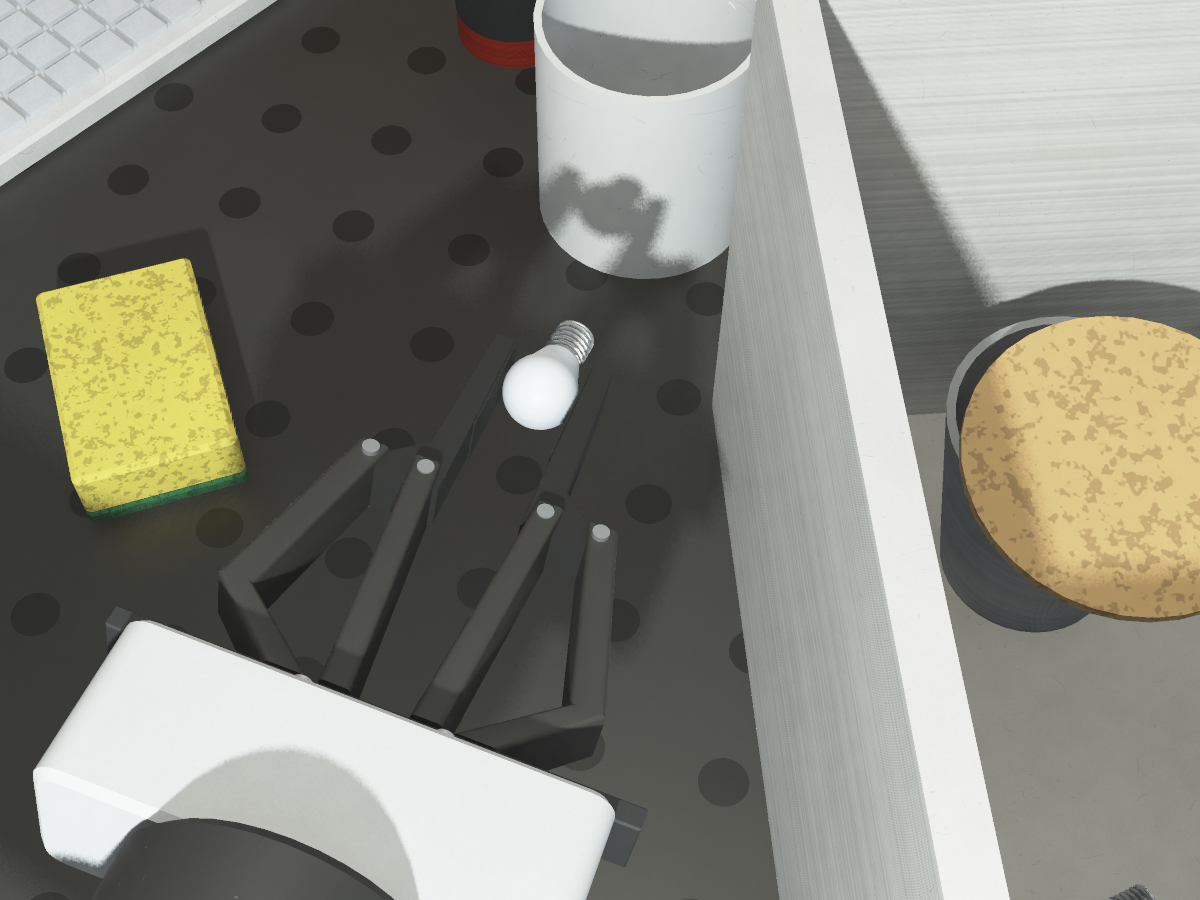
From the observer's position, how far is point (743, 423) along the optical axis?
22.09 inches

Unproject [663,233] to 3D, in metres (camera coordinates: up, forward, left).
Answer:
(0.084, 0.659, -0.025)

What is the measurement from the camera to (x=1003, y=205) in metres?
0.54

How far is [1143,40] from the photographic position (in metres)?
0.49

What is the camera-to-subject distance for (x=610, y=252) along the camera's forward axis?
0.67 meters

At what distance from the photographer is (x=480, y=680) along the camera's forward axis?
1.347ft

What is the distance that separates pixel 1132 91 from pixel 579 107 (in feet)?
0.65

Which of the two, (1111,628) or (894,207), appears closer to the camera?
(894,207)

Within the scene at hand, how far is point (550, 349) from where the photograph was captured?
0.47m

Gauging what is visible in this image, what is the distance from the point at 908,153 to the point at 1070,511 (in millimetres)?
120

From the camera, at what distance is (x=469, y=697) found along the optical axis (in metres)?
0.40

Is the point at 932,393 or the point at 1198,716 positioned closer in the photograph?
the point at 1198,716

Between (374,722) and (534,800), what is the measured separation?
0.04 meters

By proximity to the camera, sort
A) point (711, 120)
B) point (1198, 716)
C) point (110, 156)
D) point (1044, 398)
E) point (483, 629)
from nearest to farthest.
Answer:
point (483, 629), point (1044, 398), point (1198, 716), point (711, 120), point (110, 156)

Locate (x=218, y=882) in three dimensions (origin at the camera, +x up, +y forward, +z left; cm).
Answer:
(-8.2, 32.2, 7.3)

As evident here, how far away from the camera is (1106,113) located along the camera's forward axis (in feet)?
1.68

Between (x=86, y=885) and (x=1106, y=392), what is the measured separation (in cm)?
36.1
